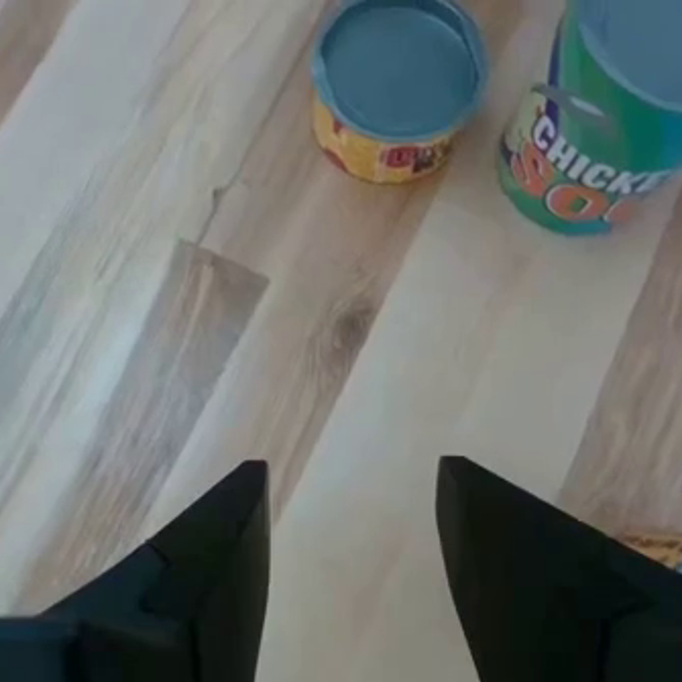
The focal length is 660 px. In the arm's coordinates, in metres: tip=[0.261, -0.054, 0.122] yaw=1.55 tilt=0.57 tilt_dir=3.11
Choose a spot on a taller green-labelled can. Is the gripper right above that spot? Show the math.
Taller green-labelled can: pixel (666, 64)
Where the gripper would land: (317, 508)
Offset right in the image ≈ 0.098 m
Offset up in the image ≈ 0.123 m
Image right, in the arm's axes = (cos(yaw), sin(yaw)) = (cos(1.55), sin(1.55)) = (0.021, 1.000)
Image up, in the arm's axes = (-sin(yaw), cos(yaw)) = (-1.000, 0.021)
Move = offset right × image right + offset up × image up = 0.098 × (0.021, 1.000) + 0.123 × (-1.000, 0.021) = (-0.121, 0.101) m
Target = tip + move = (0.261, -0.054) + (-0.121, 0.101) = (0.140, 0.047) m
Distance to move = √((-0.121)² + 0.101²) = 0.158 m
Lined up (within 0.02 m)? 0.158 ≥ 0.02, so no
